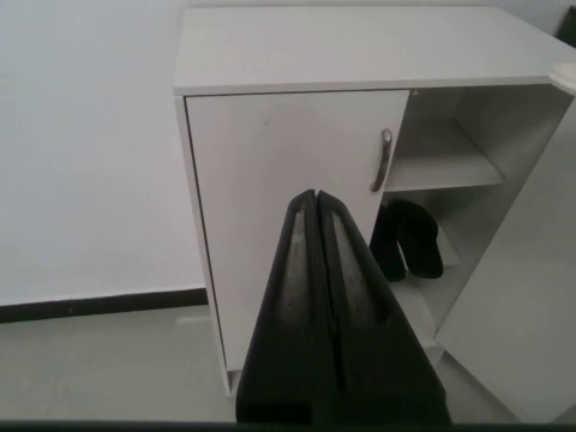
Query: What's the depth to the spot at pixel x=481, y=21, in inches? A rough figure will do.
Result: Approximately 25 in.
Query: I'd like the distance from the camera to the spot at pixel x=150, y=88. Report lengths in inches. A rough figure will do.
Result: Estimated at 28 in.
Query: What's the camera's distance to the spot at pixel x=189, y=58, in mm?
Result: About 456 mm.
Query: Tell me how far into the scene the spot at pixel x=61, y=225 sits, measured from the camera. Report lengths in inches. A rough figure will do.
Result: Close to 35 in.
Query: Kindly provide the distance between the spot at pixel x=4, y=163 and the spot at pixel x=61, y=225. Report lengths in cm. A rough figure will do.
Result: About 18 cm.
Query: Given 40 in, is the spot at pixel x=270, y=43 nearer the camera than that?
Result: Yes.
